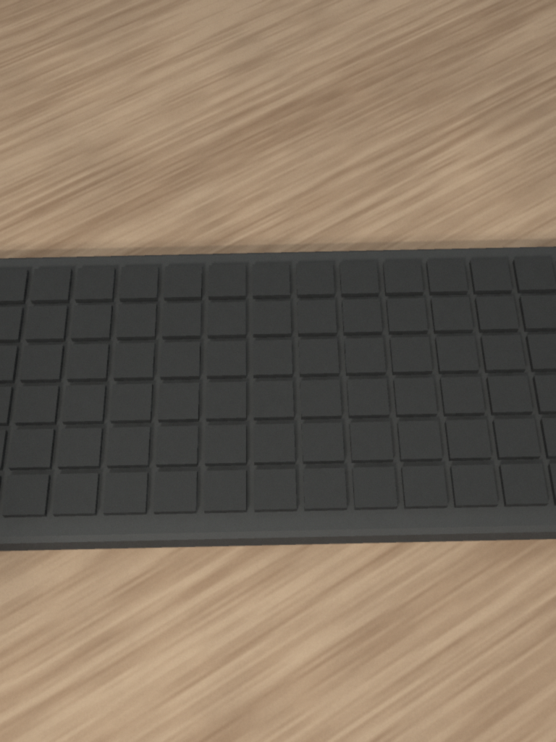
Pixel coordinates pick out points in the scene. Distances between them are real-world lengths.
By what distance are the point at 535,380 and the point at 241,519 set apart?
131 mm

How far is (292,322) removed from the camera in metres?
0.366

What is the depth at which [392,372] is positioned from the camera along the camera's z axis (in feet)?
1.159

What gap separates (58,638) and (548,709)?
0.180m

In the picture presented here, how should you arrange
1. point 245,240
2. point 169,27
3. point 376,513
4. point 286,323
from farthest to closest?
point 169,27 > point 245,240 > point 286,323 > point 376,513

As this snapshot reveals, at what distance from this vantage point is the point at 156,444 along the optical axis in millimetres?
338

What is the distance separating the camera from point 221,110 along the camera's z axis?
0.440 m

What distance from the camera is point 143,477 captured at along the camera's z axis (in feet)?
1.089

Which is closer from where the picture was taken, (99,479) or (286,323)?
(99,479)

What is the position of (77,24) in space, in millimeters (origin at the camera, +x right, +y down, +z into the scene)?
(-109, -188, 469)

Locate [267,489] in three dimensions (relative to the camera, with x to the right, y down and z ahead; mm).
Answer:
(-4, 45, 329)

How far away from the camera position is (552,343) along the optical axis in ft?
1.172

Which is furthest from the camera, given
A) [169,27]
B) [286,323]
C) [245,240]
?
[169,27]

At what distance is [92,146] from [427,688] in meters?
0.294

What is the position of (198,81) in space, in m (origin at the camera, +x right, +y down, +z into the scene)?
(-0.041, -0.150, 0.449)

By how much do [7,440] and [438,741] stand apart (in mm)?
197

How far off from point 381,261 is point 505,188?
0.083 meters

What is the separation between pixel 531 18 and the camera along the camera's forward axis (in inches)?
18.44

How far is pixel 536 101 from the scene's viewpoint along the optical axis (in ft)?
1.447

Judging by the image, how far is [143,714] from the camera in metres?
0.309

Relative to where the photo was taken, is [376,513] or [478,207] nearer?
[376,513]

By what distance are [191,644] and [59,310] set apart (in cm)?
14.8

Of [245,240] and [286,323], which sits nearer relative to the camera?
[286,323]
